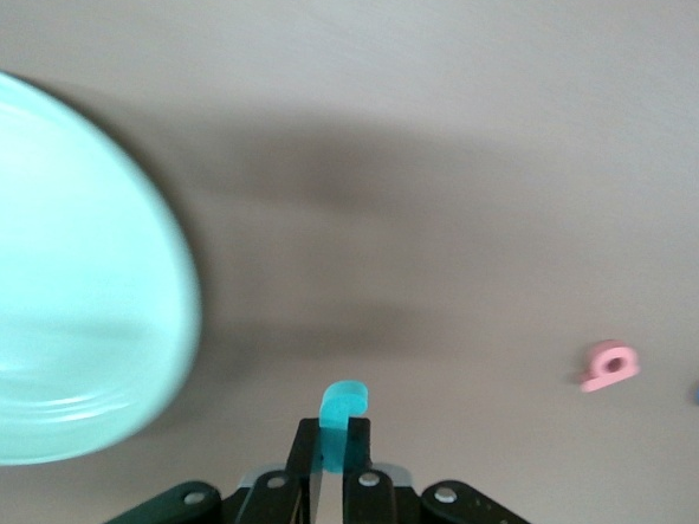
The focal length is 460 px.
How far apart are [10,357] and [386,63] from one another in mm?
240

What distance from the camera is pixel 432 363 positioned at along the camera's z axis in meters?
0.259

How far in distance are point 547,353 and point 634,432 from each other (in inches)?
3.67

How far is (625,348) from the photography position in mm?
255

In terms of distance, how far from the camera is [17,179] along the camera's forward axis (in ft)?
0.684

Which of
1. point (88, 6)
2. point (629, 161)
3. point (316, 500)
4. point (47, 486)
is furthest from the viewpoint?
point (47, 486)

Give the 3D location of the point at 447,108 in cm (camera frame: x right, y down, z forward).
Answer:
(4.5, -7.0, 20.9)

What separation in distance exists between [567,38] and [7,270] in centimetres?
28.2

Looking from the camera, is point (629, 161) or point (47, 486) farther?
point (47, 486)

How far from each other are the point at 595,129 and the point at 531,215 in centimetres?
4.9

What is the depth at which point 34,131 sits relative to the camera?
19.9cm

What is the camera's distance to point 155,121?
206 millimetres

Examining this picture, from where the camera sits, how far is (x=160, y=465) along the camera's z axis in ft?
0.913

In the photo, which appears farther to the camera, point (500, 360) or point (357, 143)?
point (500, 360)

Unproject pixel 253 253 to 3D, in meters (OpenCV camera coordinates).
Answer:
(-0.048, -0.004, 0.231)

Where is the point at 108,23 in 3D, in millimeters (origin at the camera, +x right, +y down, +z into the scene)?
(-99, -98, 192)

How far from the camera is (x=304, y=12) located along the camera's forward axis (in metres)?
0.193

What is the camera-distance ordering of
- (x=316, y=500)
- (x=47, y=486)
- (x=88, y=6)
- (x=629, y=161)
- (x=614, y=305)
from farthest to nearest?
(x=47, y=486) → (x=614, y=305) → (x=629, y=161) → (x=88, y=6) → (x=316, y=500)

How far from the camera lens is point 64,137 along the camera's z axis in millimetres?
196

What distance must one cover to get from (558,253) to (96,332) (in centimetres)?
24.3

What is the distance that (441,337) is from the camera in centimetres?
25.3

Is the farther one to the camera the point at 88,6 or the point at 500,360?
the point at 500,360

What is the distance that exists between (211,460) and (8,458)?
0.336 feet
